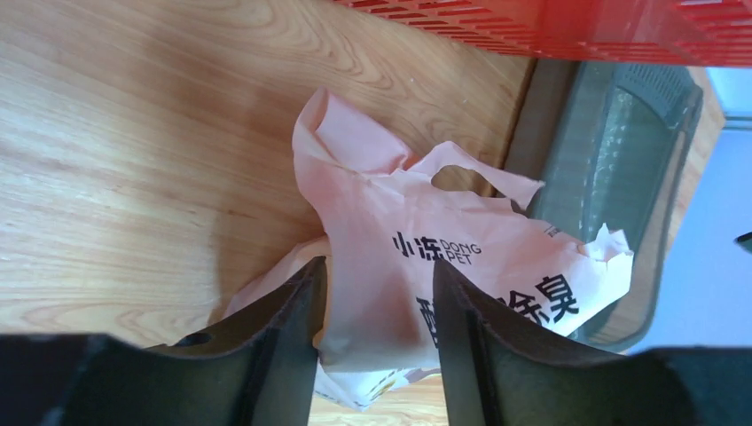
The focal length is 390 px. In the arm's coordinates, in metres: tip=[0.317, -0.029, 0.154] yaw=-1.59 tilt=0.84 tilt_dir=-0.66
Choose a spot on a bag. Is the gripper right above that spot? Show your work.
Bag: at (400, 224)
Where the gripper would land: (369, 256)
Error right in the picture ≈ 0.027 m
Error up in the picture ≈ 0.007 m
Picture right, in the arm's axes = (cos(yaw), sin(yaw)) = (cos(-1.59), sin(-1.59)) = (-0.019, -1.000)
Picture up, in the arm's axes = (-sin(yaw), cos(yaw)) = (1.000, -0.019)
Move = error right × picture right + error up × picture up = 0.027 × (-0.019, -1.000) + 0.007 × (1.000, -0.019) = (0.006, -0.027) m
New position = tip + move = (0.317, -0.029) + (0.006, -0.027) = (0.323, -0.056) m
Length of the move = √(0.006² + (-0.027)²) = 0.028 m
Lined up (within 0.02 m)? 0.028 ≥ 0.02, so no
